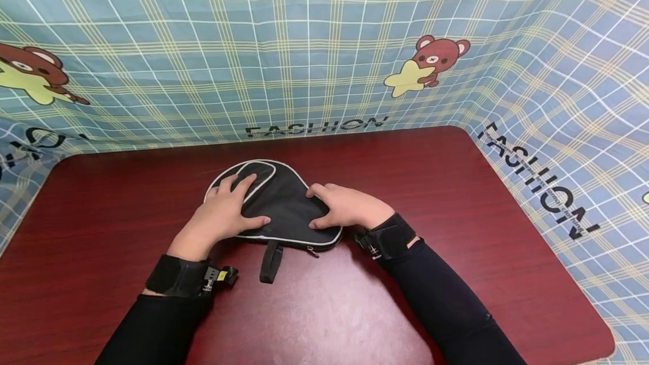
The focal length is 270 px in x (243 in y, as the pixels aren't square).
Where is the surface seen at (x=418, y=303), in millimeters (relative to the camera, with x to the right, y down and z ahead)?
(139, 197, 394)

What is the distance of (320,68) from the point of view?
45.8 centimetres

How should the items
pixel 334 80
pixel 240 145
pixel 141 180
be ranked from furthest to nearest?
pixel 240 145 → pixel 141 180 → pixel 334 80

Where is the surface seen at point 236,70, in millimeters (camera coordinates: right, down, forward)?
(-139, -196, 434)

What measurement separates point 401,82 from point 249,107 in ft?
0.98

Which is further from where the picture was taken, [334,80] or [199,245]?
[334,80]

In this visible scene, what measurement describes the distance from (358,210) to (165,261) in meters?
0.28

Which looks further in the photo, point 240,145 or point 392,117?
point 240,145

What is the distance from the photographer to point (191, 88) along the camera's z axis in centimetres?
45.2

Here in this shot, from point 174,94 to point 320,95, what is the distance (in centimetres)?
24.8

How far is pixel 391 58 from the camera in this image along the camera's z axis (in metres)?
0.47

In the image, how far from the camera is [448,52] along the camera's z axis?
0.47 m

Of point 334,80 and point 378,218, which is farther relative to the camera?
point 334,80

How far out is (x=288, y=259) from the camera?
0.50 meters

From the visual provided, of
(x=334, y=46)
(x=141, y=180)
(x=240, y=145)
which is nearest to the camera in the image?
(x=334, y=46)

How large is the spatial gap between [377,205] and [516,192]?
1.354 ft

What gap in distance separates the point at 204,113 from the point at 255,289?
0.36 meters

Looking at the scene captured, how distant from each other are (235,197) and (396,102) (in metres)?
0.40

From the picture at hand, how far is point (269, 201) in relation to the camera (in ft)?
1.74

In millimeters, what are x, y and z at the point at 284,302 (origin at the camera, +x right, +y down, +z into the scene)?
(-65, 216, 450)

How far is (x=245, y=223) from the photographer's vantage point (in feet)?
1.51

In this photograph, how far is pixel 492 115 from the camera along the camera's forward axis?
63.7 cm

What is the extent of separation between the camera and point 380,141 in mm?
726
